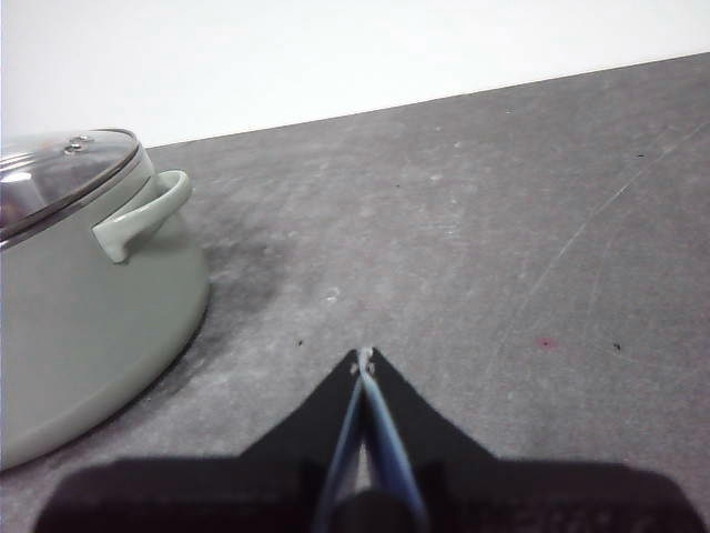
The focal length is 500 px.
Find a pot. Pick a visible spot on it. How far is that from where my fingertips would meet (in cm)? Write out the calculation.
Where the fingertips would meet: pixel (363, 361), depth ≈ 13.4 cm
Pot: pixel (104, 271), depth ≈ 28.4 cm
Ahead = object depth - fingertip depth = 28.4 - 13.4 = 15.0 cm
Right of the fingertips ≈ -14.6 cm
Down from the fingertips ≈ -2.2 cm
Total distance = √(ahead² + right² + down²) = √(15.0² + (-14.6)² + (-2.2)²) = 21.0 cm
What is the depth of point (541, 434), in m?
0.244
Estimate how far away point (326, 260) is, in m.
0.431
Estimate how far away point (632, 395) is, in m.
0.250
